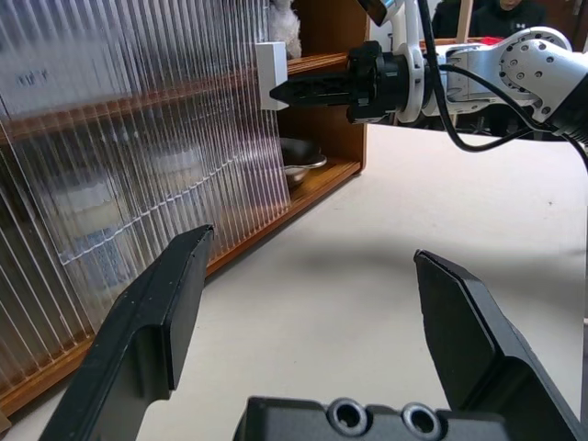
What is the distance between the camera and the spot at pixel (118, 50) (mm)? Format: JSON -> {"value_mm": 223}
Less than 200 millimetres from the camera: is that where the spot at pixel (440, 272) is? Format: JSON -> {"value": true}
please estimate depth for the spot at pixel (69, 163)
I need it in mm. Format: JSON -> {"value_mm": 210}
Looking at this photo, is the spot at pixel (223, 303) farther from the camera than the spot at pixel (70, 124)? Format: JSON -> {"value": true}
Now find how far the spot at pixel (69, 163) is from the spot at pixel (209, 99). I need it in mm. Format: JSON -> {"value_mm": 114}
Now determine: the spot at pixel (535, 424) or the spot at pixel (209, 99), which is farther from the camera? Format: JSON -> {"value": "spot at pixel (209, 99)"}
